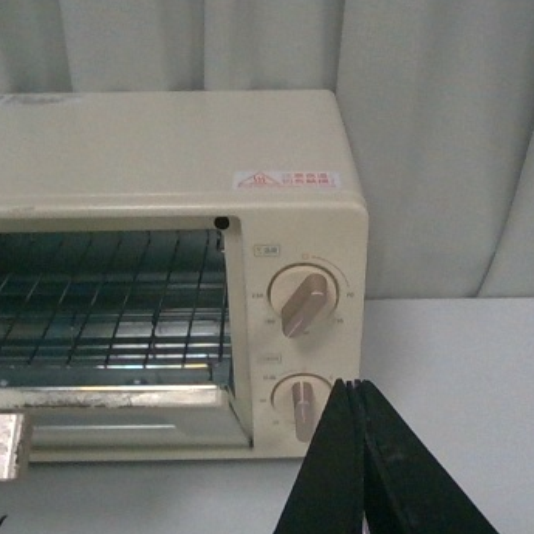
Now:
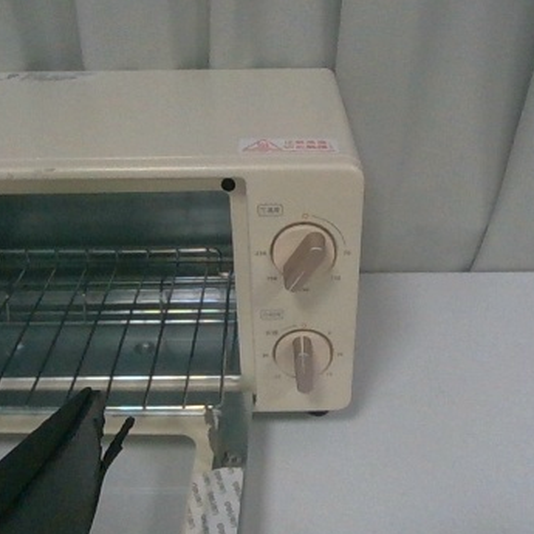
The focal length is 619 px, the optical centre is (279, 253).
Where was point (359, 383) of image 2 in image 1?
hidden
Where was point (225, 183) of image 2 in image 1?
[218, 221]
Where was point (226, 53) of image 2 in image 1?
[222, 73]
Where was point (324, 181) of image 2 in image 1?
[325, 220]
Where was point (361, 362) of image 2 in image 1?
hidden
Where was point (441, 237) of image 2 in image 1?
[447, 262]
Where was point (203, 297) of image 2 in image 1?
[191, 330]
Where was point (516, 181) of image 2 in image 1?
[526, 206]
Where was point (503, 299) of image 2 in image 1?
[512, 327]
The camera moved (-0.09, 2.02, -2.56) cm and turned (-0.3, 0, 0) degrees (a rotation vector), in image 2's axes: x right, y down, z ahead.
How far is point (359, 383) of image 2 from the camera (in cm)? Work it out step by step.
In image 1: hidden, so can't triangulate
Depth by eye ~ 47.9 cm
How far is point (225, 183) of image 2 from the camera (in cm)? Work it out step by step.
In image 1: (218, 221)
Lens distortion: small
With the camera's turn undone = (218, 221) rotated by (0.3, 0, 0) degrees = (218, 218)
Shift in y = 218 - 183 = 35 px
Pixels from centre = 218 - 253 = -35 px
Depth = (focal length * move down - pixels from centre * move ahead) / shift = (619 * 2.02 - (-35) * (-2.56)) / 35 = (1250.38 - 89.6) / 35 = 1160.78 / 35 = 33.2 cm
